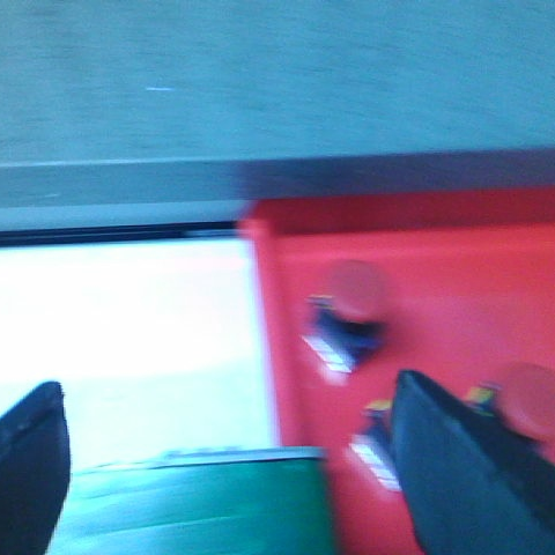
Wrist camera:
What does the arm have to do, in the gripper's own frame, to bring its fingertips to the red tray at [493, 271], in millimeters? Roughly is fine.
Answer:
right: 186, down: 74 and forward: 274
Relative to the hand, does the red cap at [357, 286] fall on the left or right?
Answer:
right
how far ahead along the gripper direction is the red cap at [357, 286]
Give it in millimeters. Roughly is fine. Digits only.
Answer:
190
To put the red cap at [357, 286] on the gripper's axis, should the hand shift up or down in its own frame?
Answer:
down
